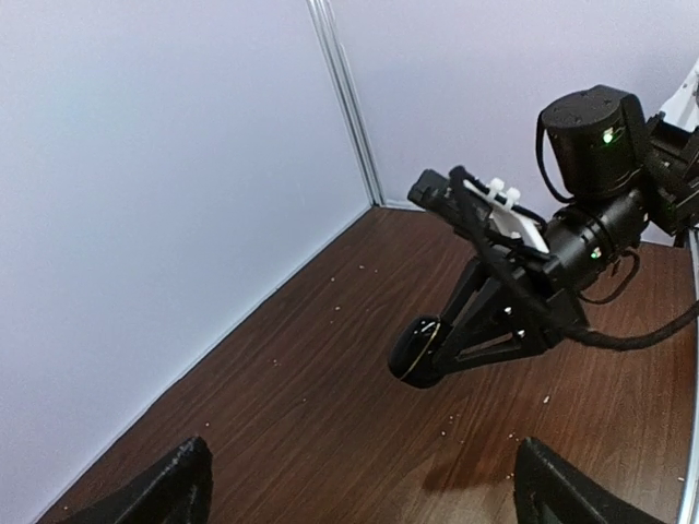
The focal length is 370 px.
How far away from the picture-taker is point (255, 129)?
0.641 m

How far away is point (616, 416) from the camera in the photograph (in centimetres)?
31.5

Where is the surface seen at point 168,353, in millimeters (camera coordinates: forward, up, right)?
(574, -139, -332)

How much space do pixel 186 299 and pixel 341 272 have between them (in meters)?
0.290

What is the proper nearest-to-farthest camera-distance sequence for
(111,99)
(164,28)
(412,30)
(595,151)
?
(595,151) < (111,99) < (164,28) < (412,30)

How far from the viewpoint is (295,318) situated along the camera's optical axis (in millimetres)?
624

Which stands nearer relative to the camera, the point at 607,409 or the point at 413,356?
the point at 413,356

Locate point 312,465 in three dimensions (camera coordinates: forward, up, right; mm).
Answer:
(387, -224, -54)

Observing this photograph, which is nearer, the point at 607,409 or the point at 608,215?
the point at 608,215

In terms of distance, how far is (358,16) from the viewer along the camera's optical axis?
2.136 ft

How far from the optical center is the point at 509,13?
484 mm

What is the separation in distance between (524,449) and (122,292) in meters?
0.589

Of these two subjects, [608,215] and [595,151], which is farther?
[608,215]

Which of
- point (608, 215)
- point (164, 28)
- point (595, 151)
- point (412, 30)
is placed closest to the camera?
point (595, 151)

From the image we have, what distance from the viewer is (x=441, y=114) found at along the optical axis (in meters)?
0.691

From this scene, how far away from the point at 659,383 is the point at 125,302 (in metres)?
0.752

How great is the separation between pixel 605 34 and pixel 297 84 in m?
0.591

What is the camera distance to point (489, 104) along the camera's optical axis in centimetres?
61.6

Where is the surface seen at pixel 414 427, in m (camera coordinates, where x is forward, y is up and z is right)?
(0.394, -0.177, 0.064)

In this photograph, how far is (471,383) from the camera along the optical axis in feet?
1.378

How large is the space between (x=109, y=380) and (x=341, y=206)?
61.0cm

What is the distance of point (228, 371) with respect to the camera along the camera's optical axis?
0.555 m

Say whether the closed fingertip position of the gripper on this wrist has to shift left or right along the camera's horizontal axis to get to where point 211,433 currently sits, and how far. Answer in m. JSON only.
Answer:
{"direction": "left", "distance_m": 0.210}

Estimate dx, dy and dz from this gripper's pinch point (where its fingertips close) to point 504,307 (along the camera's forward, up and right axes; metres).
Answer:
(0.132, 0.031, 0.093)

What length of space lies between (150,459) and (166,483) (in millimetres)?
510

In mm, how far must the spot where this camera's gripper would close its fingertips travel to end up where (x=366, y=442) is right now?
334

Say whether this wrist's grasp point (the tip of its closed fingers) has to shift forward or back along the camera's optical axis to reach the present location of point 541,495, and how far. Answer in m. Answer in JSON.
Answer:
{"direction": "back", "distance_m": 0.018}
